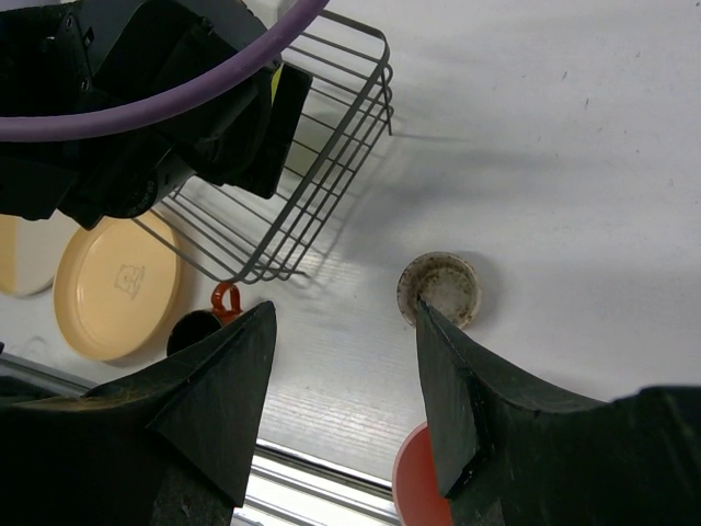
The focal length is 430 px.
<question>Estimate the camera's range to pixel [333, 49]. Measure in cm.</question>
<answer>50.3 cm</answer>
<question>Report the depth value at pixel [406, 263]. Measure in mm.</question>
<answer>423 mm</answer>
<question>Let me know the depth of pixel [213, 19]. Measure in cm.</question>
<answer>16.9 cm</answer>
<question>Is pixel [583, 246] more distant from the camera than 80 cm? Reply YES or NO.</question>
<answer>NO</answer>
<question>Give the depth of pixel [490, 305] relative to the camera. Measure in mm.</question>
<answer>388 mm</answer>
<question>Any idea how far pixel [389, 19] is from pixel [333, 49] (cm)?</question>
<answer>7.2 cm</answer>
